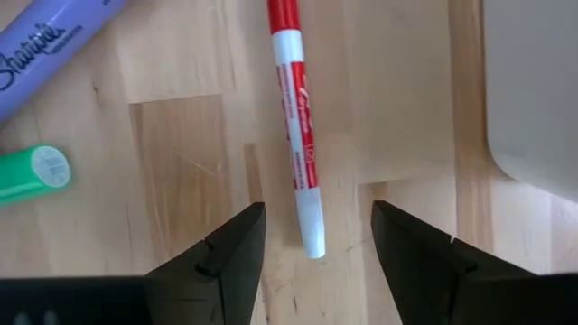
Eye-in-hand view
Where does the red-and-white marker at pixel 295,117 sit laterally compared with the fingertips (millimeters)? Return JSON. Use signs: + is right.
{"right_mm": -10}
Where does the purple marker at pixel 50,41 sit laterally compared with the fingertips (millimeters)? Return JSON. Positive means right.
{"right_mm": -95}
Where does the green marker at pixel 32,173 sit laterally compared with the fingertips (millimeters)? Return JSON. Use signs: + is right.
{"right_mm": -105}
